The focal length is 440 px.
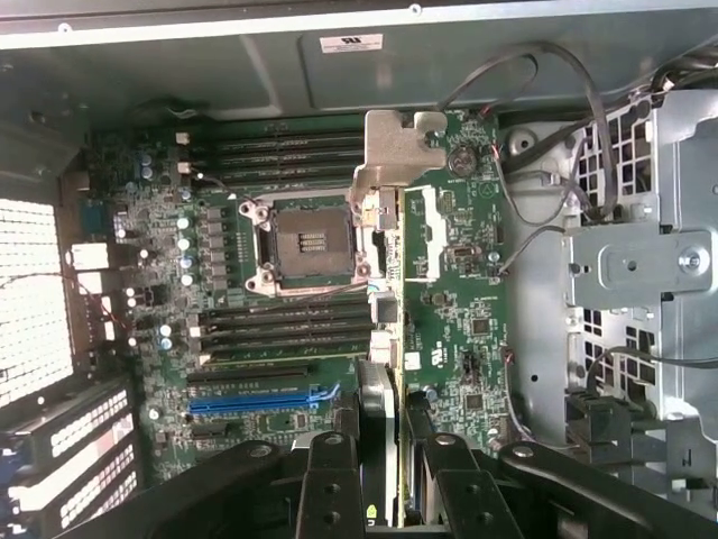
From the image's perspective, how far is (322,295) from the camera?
0.324 m

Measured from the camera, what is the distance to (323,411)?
335 millimetres

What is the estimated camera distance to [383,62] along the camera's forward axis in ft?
0.782

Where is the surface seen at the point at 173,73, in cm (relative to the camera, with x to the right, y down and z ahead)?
(-10.2, -11.1, 24.1)

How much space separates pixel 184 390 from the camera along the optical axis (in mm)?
333

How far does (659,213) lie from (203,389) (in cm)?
32.6

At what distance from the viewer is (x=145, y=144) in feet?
1.046

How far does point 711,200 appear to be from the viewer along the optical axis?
25.5 cm

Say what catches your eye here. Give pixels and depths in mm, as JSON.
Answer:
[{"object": "processor socket", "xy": [305, 238], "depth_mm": 325}, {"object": "gpu", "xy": [384, 405], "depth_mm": 137}, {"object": "bracket", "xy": [398, 152], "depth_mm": 132}, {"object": "metal drive cage", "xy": [645, 264], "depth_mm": 255}, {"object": "motherboard", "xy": [471, 326], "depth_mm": 335}]

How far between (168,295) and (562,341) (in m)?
0.308

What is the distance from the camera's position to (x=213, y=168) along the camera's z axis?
320 mm

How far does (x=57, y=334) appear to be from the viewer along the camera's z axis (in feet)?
0.919

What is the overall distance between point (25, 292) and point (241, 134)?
17.1 centimetres

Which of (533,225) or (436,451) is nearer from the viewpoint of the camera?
(436,451)

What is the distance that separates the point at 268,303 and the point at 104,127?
0.170m

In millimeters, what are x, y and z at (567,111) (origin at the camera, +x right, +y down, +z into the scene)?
(162, -126, 338)

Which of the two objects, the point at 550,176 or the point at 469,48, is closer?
the point at 469,48

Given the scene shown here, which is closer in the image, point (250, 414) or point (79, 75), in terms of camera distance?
point (79, 75)
